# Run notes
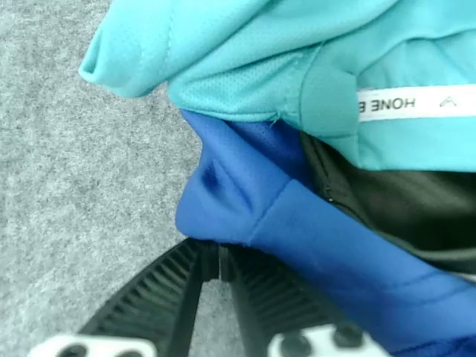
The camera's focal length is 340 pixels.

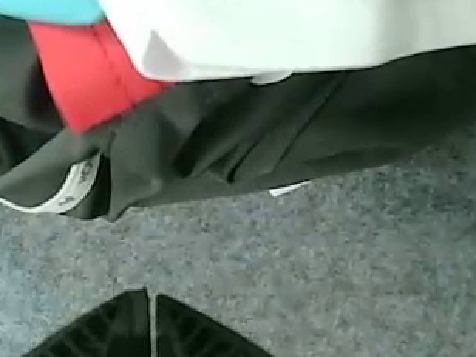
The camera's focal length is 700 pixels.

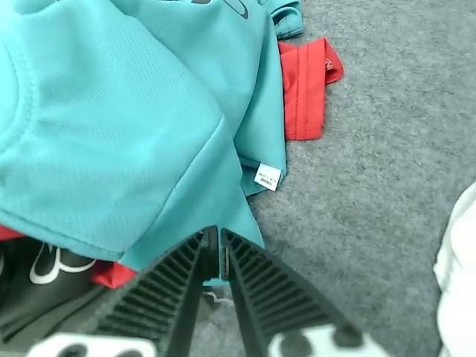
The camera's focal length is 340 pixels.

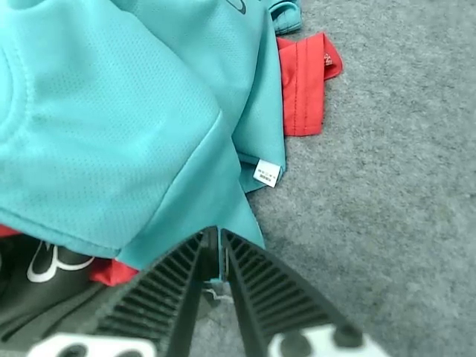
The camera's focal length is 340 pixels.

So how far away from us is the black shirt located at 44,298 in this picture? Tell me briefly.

Roughly 140 mm.

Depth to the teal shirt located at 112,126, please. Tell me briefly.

116 mm, roughly.

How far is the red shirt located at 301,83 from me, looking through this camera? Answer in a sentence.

It's about 209 mm away.

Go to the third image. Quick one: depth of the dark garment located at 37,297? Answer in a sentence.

It's 139 mm away.

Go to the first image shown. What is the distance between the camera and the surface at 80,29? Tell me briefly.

Approximately 190 mm.

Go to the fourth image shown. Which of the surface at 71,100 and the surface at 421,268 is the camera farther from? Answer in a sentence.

The farther one is the surface at 421,268.

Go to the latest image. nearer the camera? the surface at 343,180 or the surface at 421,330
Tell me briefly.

The surface at 421,330, by the look of it.

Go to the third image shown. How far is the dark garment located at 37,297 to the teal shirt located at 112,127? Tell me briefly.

Estimated: 81 mm.

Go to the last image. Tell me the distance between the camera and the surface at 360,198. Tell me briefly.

Approximately 205 mm.

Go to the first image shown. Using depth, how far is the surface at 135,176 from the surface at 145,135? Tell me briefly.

Roughly 22 mm in a straight line.

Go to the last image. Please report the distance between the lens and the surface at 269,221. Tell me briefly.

Depth: 195 mm.

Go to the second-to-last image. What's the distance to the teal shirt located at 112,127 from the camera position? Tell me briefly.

Roughly 118 mm from the viewpoint.

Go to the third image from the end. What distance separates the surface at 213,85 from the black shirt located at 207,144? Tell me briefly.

Roughly 73 mm.

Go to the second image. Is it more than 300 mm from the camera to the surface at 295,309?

no

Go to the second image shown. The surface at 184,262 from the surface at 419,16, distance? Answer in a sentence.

I get 125 mm.

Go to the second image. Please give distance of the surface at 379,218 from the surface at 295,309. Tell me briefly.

Roughly 39 mm.

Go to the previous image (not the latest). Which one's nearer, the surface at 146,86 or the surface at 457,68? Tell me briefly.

the surface at 146,86

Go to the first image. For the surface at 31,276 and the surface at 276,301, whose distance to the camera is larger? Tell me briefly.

Probably the surface at 31,276.

